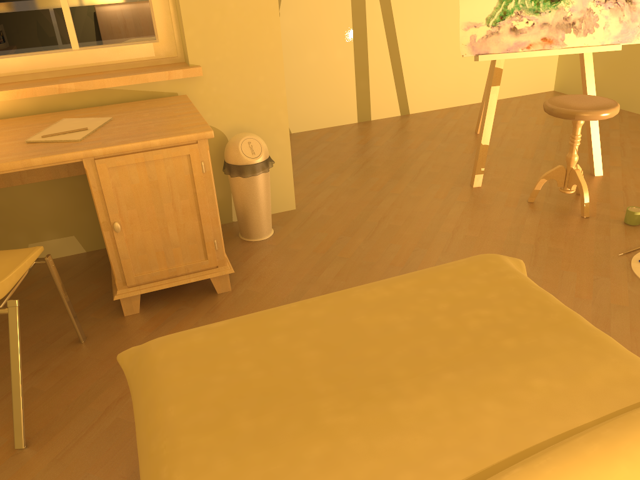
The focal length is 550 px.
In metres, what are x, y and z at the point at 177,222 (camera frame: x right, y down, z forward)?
(-0.56, -0.07, 2.20)

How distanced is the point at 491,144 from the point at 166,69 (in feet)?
7.72

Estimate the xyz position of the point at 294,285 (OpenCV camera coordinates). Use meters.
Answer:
(-0.11, 0.20, 2.42)

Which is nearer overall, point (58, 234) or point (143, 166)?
point (143, 166)

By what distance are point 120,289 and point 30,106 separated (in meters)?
0.95

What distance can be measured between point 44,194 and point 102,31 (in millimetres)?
809

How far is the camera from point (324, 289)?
7.82 ft

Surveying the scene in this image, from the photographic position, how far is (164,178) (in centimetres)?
210

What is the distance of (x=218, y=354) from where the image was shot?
4.50 feet

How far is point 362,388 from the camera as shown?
1.24 m

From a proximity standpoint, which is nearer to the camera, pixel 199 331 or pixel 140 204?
pixel 199 331

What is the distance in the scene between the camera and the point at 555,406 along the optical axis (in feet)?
3.80

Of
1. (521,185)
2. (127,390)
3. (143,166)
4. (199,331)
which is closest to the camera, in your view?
(199,331)

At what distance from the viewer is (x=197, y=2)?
251 centimetres

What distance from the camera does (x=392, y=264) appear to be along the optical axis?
254 cm

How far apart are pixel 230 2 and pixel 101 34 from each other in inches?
24.3

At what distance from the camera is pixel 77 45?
2.53m

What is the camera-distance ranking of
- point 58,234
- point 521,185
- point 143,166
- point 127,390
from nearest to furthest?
point 127,390
point 143,166
point 58,234
point 521,185

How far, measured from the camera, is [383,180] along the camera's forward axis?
345 centimetres

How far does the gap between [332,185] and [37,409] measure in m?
2.07

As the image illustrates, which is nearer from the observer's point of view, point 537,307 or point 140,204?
point 537,307

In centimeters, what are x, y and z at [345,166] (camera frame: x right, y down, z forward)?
(17, -49, 370)

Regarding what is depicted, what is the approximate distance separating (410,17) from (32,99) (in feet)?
9.80
